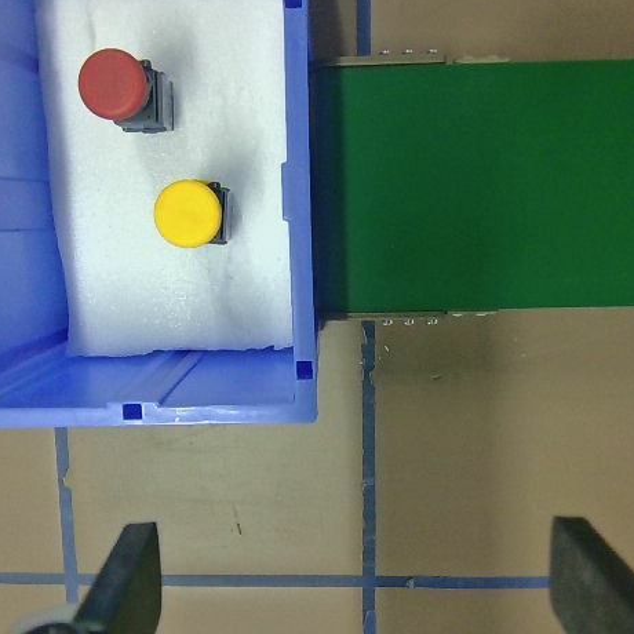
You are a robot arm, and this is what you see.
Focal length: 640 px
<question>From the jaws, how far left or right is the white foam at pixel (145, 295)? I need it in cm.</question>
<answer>12.3 centimeters left</answer>
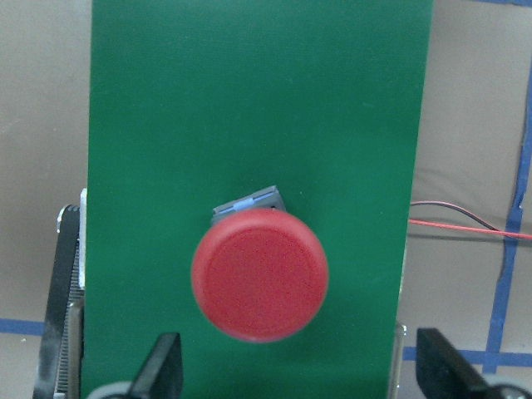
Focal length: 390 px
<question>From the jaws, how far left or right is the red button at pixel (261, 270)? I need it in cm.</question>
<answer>1.4 centimeters left</answer>
